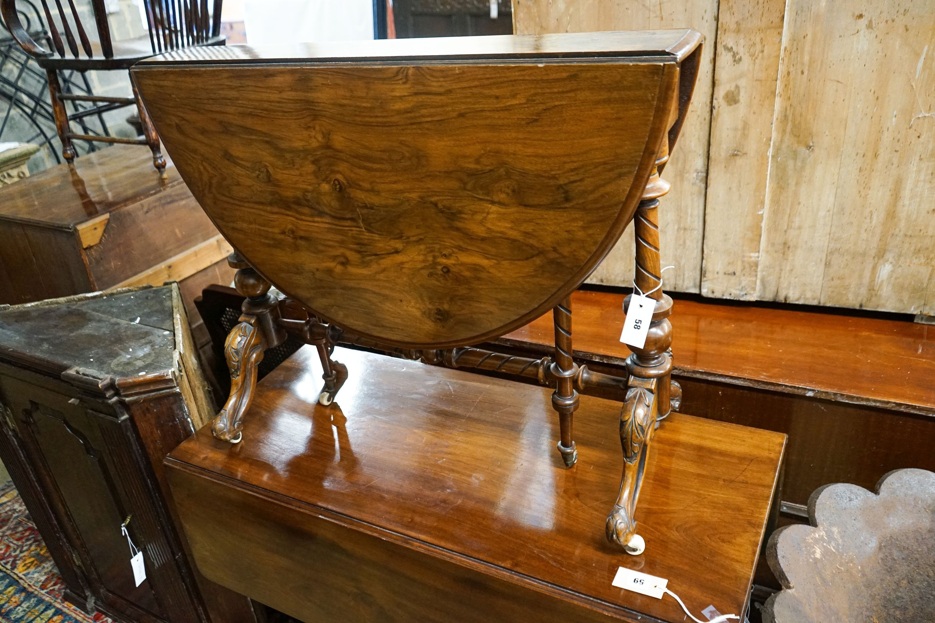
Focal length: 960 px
The real-world length of the acanthus carved leg at (x=643, y=362) comes to approximately 0.6m.
Seen from the camera, the white paper tag at (x=640, y=582) lies at a depth of 1.3m.
The acanthus carved leg at (x=643, y=362) and the white paper tag at (x=640, y=582) sit about 0.3m from each other.
